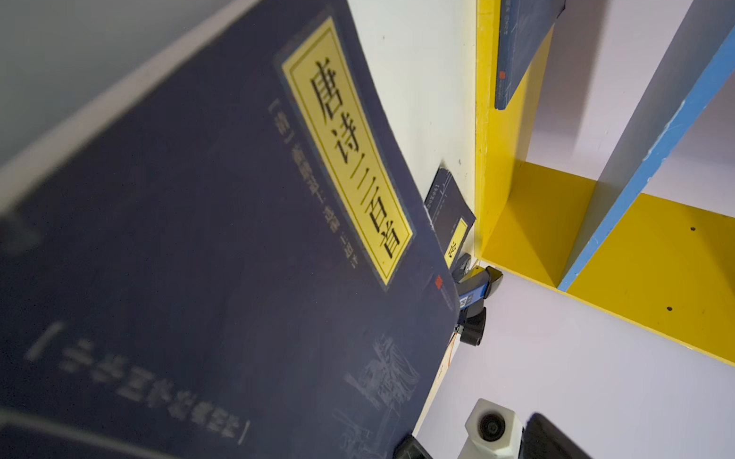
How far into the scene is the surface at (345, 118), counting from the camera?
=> The depth is 9.8 centimetres.
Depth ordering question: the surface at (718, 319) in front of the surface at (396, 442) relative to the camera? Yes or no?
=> No
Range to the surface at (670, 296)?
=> The surface at (670, 296) sits about 44.4 centimetres away.
